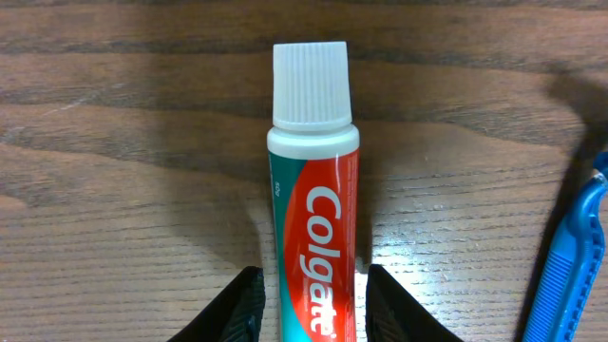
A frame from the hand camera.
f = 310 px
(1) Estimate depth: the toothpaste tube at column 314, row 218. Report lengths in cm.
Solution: roughly 7.6 centimeters
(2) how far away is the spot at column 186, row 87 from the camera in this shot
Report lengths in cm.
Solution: roughly 8.2 centimeters
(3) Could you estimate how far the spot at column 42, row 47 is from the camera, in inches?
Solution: roughly 3.1 inches
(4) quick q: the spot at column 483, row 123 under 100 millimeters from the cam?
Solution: yes
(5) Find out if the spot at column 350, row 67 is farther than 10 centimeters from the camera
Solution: no
